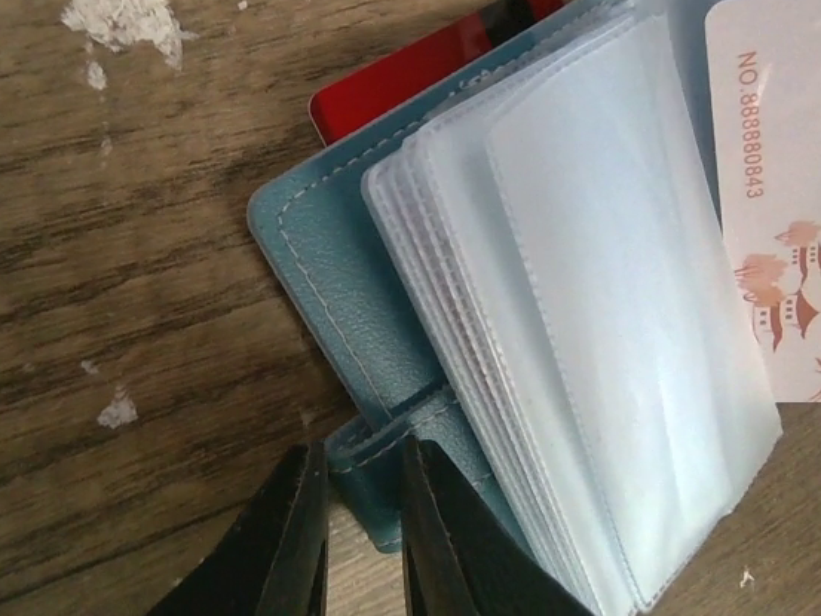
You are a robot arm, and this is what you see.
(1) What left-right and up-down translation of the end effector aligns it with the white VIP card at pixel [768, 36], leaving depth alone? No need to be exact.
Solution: right: 7 centimetres, up: 7 centimetres
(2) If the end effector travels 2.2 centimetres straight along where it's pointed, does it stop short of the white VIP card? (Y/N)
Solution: Y
